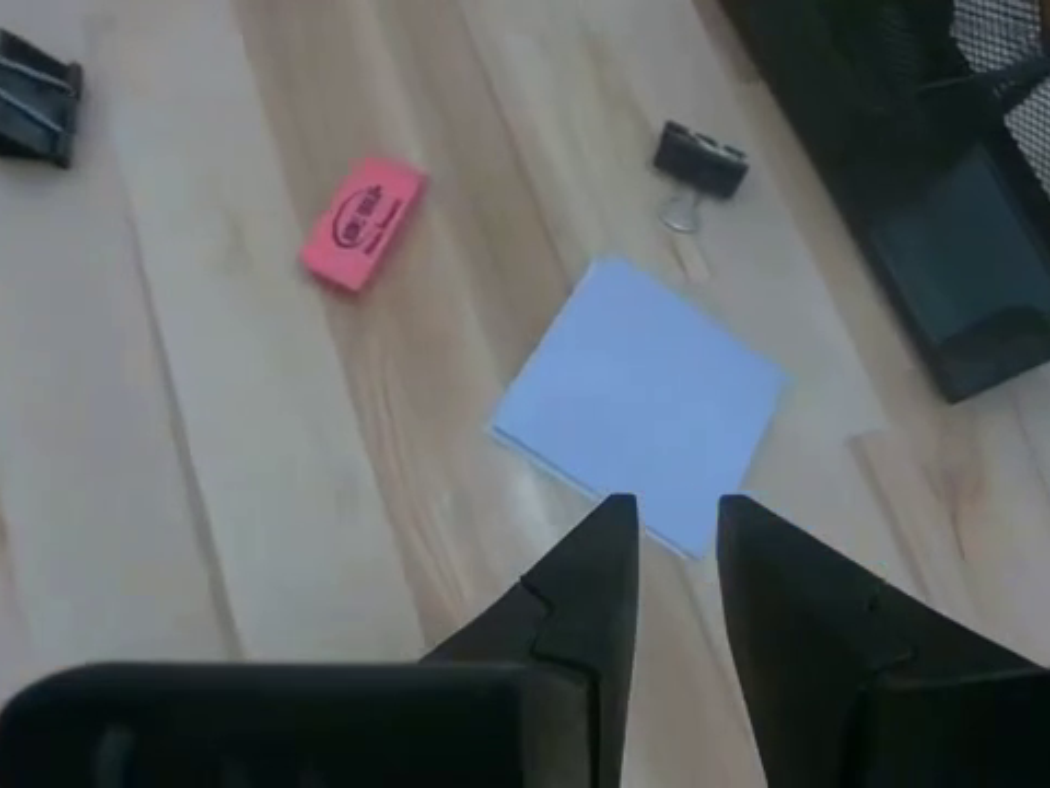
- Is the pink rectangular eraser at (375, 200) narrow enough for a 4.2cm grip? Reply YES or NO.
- YES.
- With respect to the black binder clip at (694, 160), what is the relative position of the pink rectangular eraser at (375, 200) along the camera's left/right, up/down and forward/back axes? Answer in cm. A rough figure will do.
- Left 10cm; down 2cm; back 4cm.
